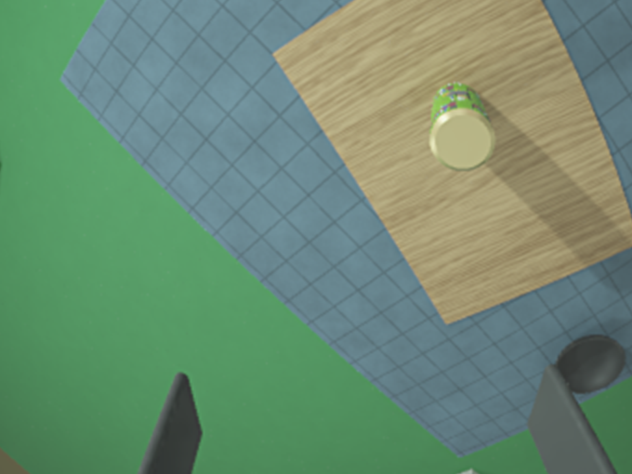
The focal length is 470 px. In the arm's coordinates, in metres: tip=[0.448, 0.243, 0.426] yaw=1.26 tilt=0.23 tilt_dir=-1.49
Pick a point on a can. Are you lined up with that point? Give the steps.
Can: at (460, 129)
Where the gripper would land: (426, 85)
Offset right in the image: about 0.031 m
Offset up in the image: about -0.010 m
Image right, in the arm's axes = (cos(yaw), sin(yaw)) = (cos(1.26), sin(1.26)) = (0.306, 0.952)
Image up, in the arm's axes = (-sin(yaw), cos(yaw)) = (-0.952, 0.306)
Move = offset right * image right + offset up * image up = 0.031 * (0.306, 0.952) + (-0.010) * (-0.952, 0.306) = (0.019, 0.026) m
Target = tip + move = (0.448, 0.243) + (0.019, 0.026) = (0.467, 0.269) m
Distance to move = sqrt(0.019^2 + 0.026^2) = 0.032 m
Lined up (within 0.02 m)? 0.032 >= 0.02, so no
